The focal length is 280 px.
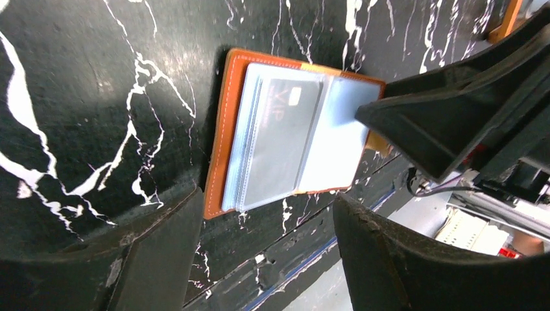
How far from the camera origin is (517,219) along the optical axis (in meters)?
0.664

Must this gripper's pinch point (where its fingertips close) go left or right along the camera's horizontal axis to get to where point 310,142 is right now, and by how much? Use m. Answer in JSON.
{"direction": "right", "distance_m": 0.033}

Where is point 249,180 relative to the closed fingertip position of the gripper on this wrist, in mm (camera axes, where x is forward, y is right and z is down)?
(31, -11, -3)

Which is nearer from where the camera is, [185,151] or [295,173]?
[185,151]

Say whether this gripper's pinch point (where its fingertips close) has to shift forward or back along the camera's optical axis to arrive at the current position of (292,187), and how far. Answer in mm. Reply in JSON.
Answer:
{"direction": "forward", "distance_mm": 67}

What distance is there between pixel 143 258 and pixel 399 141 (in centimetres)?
19.1

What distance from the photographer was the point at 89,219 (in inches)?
5.36

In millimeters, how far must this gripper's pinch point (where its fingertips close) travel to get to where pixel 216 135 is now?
43

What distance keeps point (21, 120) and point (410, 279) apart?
0.139m

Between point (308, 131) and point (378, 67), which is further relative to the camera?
point (378, 67)

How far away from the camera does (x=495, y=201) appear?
0.684 m

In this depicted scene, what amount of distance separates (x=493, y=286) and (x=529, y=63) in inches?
5.89

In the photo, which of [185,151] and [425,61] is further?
[425,61]

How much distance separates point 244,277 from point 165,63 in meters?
0.197

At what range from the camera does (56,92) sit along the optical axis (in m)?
0.107

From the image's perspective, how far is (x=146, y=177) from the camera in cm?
14.7

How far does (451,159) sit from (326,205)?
5.23 inches

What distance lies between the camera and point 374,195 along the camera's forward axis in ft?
1.238

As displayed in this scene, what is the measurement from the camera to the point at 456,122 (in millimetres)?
178

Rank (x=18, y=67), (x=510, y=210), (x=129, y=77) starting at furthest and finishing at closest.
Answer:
(x=510, y=210), (x=129, y=77), (x=18, y=67)

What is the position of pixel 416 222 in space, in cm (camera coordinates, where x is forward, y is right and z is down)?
(60.2, 31.6, 13.9)

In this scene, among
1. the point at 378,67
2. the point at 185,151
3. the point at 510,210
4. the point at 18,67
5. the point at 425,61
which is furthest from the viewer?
the point at 510,210

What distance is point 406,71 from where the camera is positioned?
0.942 ft

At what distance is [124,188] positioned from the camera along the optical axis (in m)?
0.141

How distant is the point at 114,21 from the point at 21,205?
0.279 feet

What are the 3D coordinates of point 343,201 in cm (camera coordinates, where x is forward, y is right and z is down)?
(12.7, 3.3, 2.0)

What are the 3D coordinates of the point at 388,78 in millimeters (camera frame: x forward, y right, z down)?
(268, 114, -76)
